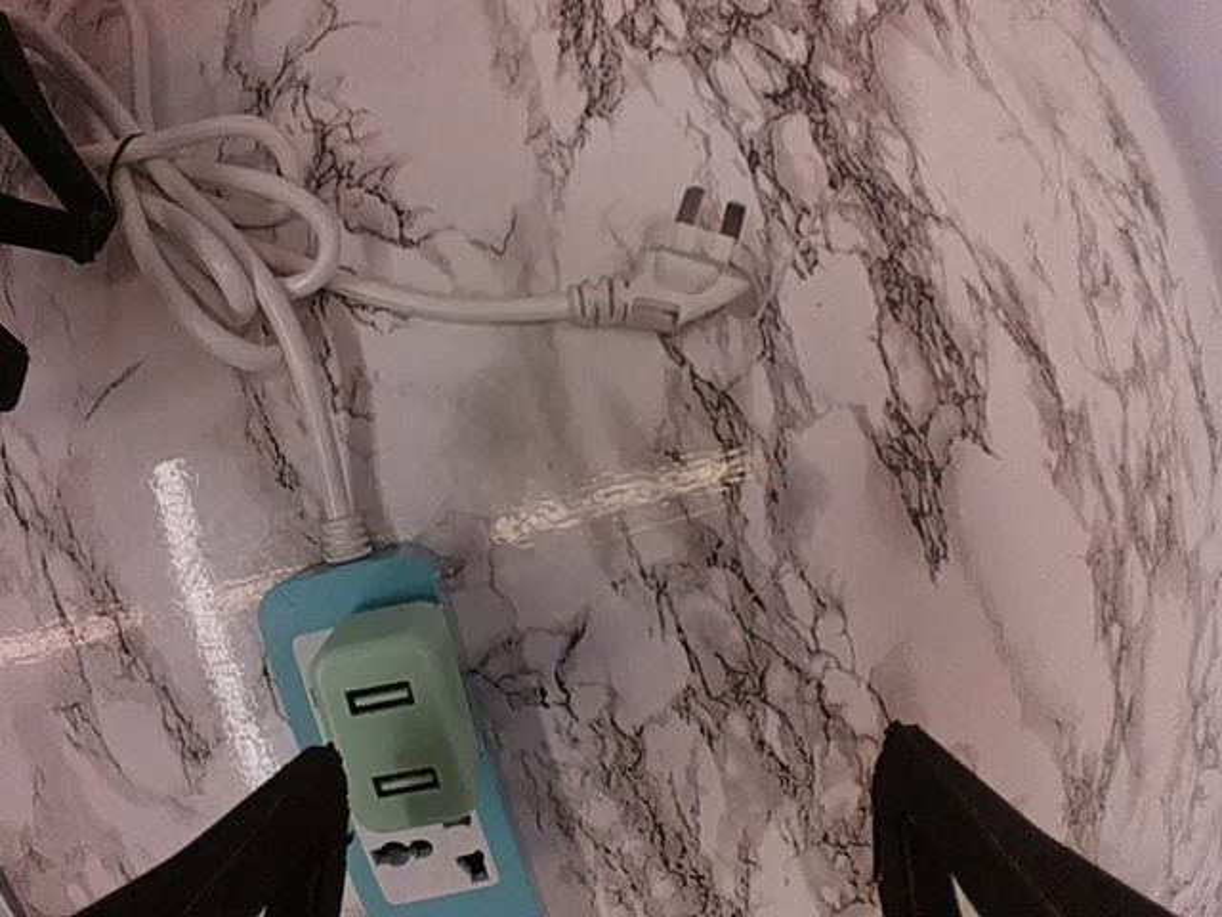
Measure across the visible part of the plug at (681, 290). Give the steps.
Actual span ≈ 2.7 cm
Endpoints: (643, 245), (704, 316)
Span in the image = √((704 - 643)² + (316 - 245)²) = 94 px
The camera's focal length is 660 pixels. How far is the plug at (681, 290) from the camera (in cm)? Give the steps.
Depth = focal length × actual span / span in the image = 660 × 2.7 / 94 = 19.0 cm
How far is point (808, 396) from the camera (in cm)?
21.5
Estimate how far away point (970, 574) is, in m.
0.23
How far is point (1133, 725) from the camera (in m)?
0.25
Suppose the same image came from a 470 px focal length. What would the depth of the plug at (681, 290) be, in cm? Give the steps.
Depth = focal length × actual span / span in the image = 470 × 2.7 / 94 = 13.5 cm
